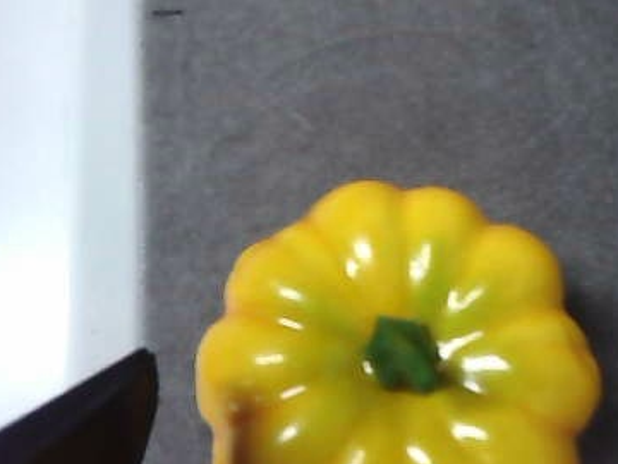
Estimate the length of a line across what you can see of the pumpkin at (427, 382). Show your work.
Physical span ≈ 6.7 cm
Endpoints: (196, 382), (598, 382)
Span in pixels = 598 − 196 = 402 px
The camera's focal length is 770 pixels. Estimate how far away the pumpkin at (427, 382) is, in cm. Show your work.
Depth = focal length × physical span ÷ span in pixels = 770 × 6.7 ÷ 402 = 12.8 cm
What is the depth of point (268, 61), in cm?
21.6
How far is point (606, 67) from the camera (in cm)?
21.4
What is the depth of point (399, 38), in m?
0.22
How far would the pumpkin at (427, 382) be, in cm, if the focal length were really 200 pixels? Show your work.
Depth = focal length × physical span ÷ span in pixels = 200 × 6.7 ÷ 402 = 3.3 cm
